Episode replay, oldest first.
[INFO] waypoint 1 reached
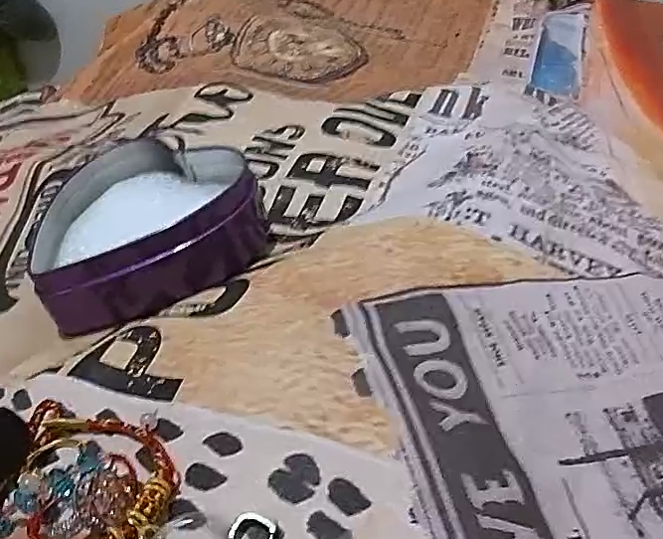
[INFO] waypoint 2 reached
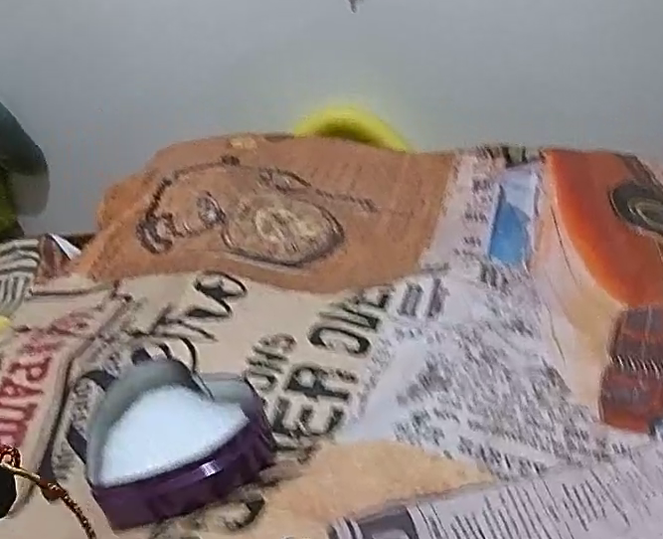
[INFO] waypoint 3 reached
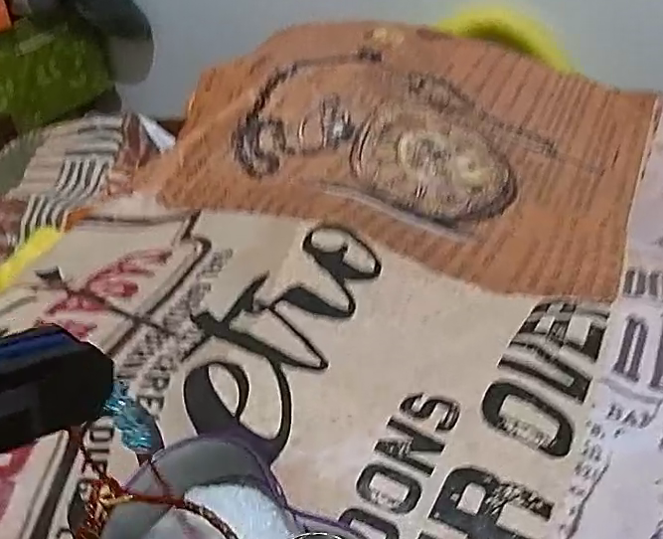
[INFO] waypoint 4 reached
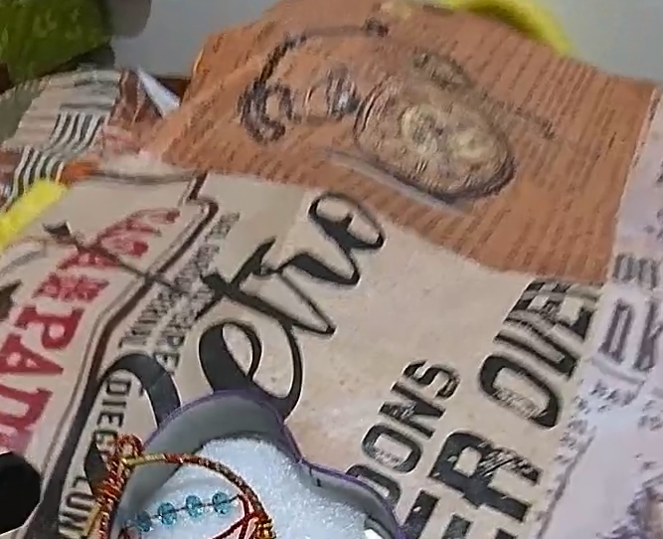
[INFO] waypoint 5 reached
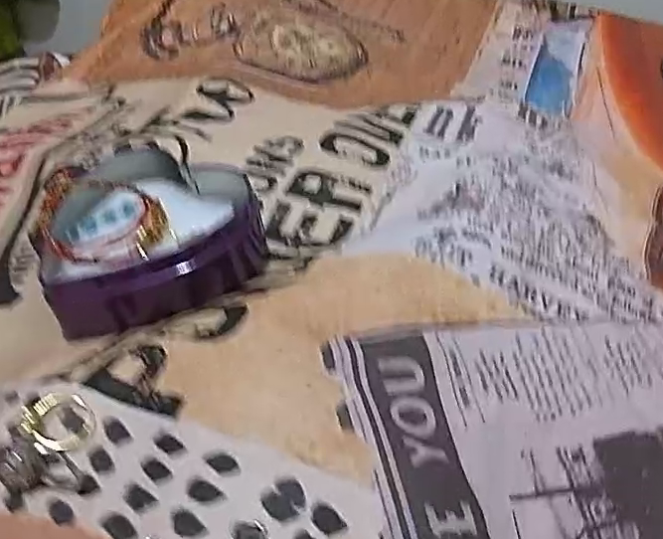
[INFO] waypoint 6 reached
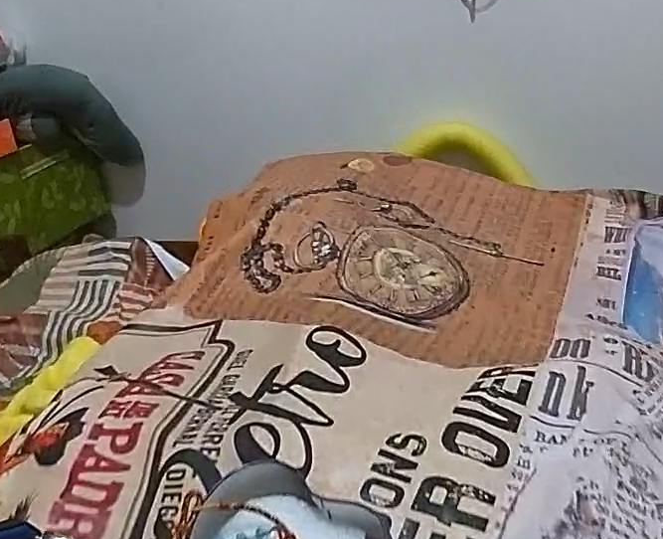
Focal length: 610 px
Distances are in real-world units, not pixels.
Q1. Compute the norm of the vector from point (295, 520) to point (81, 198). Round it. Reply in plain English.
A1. It comes to 161 centimeters.

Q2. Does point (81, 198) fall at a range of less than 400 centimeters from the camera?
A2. yes

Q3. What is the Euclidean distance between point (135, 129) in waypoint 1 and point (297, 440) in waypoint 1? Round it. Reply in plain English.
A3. Somewhere around 34 centimeters.

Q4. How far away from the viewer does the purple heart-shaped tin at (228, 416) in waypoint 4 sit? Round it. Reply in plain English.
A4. I'd say 21 centimeters.

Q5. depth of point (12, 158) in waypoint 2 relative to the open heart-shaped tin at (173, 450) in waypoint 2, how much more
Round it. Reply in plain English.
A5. Close to 130 centimeters.

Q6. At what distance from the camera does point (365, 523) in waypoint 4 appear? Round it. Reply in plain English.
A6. About 19 centimeters from the camera.

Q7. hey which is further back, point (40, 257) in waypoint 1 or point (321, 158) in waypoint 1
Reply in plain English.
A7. Point (321, 158) in waypoint 1 is the more distant one.

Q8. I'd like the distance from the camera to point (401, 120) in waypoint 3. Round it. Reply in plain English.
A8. Around 49 centimeters.

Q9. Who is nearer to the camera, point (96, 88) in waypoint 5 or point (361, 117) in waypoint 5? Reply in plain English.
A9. Point (361, 117) in waypoint 5, I think.

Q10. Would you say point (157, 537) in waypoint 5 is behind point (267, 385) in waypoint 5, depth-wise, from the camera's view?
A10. no

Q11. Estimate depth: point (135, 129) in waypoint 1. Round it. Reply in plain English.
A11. Its depth is about 42 centimeters.

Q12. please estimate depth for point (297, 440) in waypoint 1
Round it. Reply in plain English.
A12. It's 15 centimeters away.

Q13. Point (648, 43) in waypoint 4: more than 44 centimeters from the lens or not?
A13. yes

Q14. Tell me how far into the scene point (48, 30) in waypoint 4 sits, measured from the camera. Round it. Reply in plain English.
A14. It's 138 centimeters away.

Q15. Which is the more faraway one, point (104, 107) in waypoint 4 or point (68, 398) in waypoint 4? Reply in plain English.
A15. Point (104, 107) in waypoint 4, I'd say.

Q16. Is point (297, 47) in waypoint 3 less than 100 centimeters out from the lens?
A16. yes

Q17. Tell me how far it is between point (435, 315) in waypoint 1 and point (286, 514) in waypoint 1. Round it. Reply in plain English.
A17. Around 8 centimeters.

